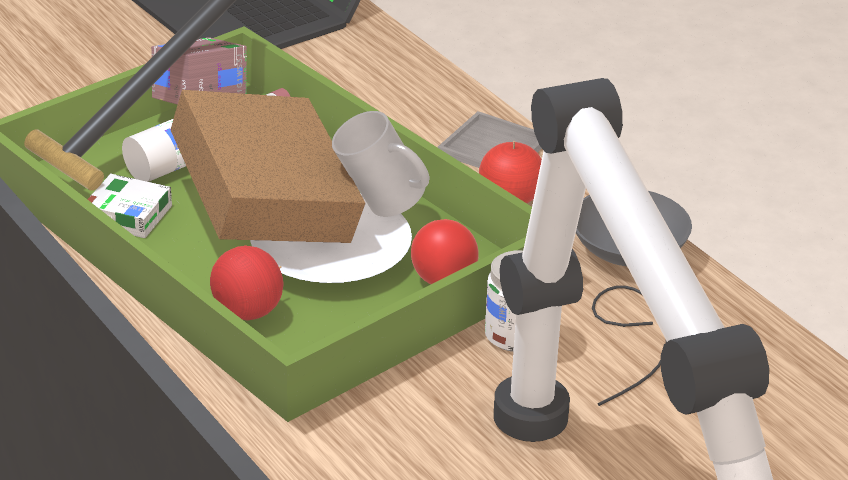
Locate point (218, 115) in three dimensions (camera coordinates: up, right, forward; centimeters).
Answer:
(14.7, -24.3, 233.6)

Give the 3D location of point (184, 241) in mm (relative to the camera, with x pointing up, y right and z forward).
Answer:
(-2, -283, 2335)

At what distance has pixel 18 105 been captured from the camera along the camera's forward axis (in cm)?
258.1

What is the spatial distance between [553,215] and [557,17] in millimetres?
2807

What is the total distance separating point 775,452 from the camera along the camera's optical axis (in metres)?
2.06

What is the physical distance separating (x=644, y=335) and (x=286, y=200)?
43.1cm

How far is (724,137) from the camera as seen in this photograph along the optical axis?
4.23 meters

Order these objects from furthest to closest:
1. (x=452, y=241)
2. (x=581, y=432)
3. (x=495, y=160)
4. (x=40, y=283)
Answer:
(x=495, y=160) > (x=452, y=241) > (x=581, y=432) > (x=40, y=283)

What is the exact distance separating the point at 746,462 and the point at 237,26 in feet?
4.50

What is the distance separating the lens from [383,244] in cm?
232.8

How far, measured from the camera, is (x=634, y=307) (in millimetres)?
2258

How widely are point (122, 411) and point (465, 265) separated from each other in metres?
0.57

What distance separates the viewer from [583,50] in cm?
451.8

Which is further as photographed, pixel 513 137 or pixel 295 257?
pixel 513 137

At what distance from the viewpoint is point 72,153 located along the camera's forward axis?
2.38 m

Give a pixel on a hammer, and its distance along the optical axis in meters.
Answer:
(121, 102), 2.407 meters

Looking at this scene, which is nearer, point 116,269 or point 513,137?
point 116,269

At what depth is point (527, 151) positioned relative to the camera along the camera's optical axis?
2388 mm
